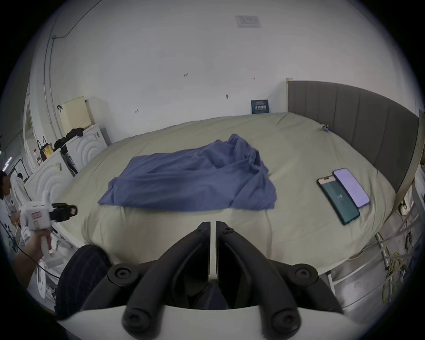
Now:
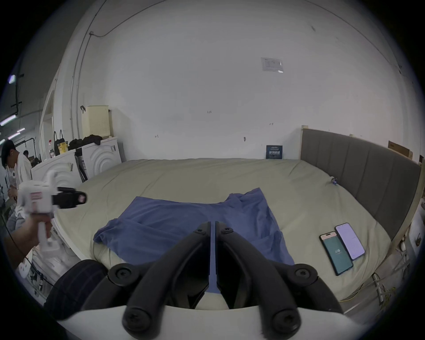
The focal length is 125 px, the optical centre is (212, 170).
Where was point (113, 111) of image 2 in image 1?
[89, 100]
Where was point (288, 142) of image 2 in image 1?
[274, 95]
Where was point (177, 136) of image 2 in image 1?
[157, 105]
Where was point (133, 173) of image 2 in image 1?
[118, 152]
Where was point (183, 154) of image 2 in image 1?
[166, 123]
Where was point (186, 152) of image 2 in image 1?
[169, 120]
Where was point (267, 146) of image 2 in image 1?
[252, 101]
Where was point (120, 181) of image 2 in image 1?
[107, 162]
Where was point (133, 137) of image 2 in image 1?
[114, 118]
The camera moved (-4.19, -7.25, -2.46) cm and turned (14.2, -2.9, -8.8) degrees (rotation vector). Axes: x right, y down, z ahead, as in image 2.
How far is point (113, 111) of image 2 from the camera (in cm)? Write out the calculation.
In image 1: (89, 100)
Lens distortion: too large to triangulate
Estimated depth ≈ 130.1 cm
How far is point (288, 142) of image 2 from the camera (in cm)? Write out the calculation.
In image 1: (274, 95)
Lens distortion: too large to triangulate
Estimated depth ≈ 110.9 cm
